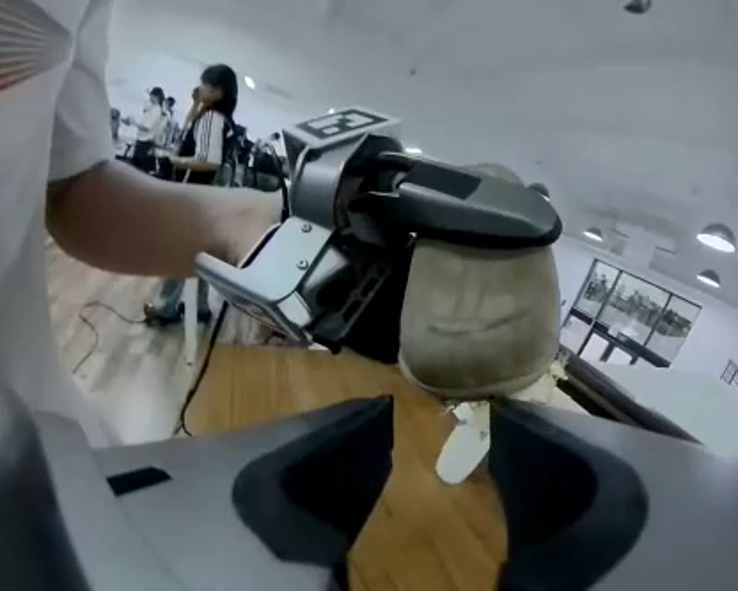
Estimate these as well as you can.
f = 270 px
Checking: how far is the spot at [483, 295] from my camera right now in mm? -> Roughly 103 mm.
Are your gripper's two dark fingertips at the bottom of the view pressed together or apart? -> Apart
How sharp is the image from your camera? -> The image is somewhat soft and grainy, with the people in the background looking blurry.
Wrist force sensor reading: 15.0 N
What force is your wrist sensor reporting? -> 15.0 N
Estimate the distance that separates the spot at [513, 355] and the spot at [483, 295]. (Unit: mm) -> Approximately 27 mm.
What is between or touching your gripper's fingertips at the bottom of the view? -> A small, flat whitish piece appears between the fingertips, next to the right one, though it is unclear whether they are gripping it.
